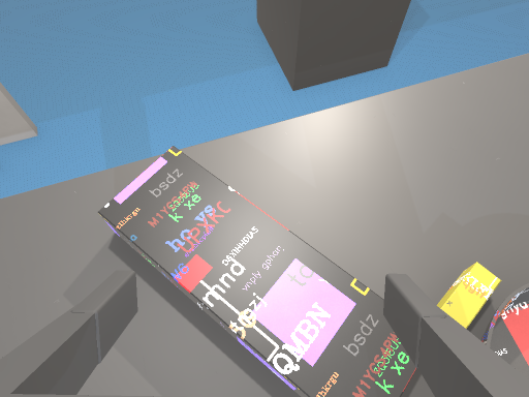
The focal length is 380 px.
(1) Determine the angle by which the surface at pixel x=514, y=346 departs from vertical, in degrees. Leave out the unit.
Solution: 90
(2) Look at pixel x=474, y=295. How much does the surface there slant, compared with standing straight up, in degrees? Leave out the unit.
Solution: 90
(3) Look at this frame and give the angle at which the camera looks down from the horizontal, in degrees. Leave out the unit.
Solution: 62
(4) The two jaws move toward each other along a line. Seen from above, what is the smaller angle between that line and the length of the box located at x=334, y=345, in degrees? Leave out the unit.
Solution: 38
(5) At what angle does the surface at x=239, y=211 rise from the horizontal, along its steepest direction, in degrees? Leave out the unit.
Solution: 0
